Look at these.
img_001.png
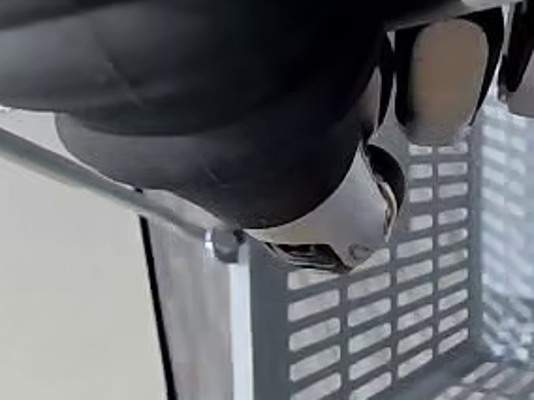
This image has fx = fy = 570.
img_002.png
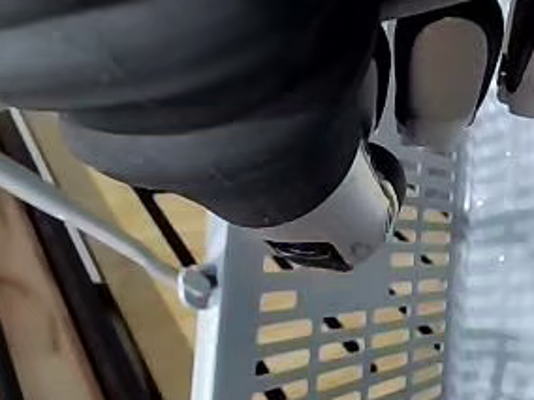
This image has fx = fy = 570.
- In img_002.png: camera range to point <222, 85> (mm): 63
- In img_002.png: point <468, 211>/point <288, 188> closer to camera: point <288, 188>
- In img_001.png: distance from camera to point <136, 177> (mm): 74
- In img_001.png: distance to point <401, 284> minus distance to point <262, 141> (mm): 254
